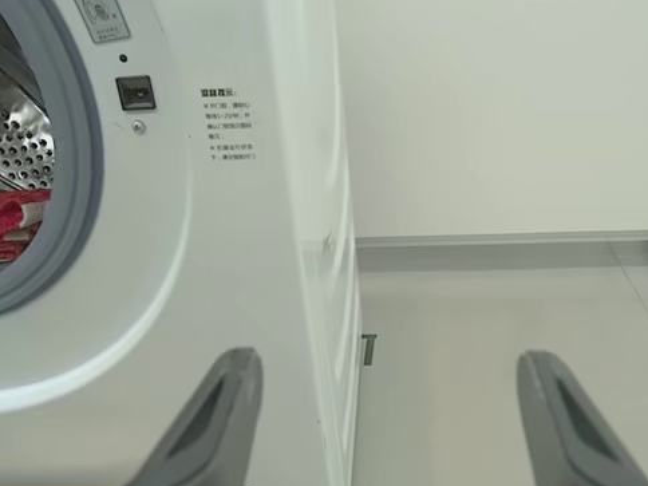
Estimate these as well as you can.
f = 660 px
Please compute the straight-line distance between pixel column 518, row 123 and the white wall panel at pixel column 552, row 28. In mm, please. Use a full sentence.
The segment joining pixel column 518, row 123 and the white wall panel at pixel column 552, row 28 has a length of 145 mm.

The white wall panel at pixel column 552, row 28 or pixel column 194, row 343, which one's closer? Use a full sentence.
Between pixel column 194, row 343 and the white wall panel at pixel column 552, row 28, the one more in the foreground is pixel column 194, row 343.

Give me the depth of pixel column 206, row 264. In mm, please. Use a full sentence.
From the look of it, pixel column 206, row 264 is 471 mm from the camera.

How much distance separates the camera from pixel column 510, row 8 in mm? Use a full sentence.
The camera is separated from pixel column 510, row 8 by 1037 mm.

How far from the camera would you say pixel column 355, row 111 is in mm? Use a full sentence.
From the viewpoint of this photo, pixel column 355, row 111 is 1110 mm away.

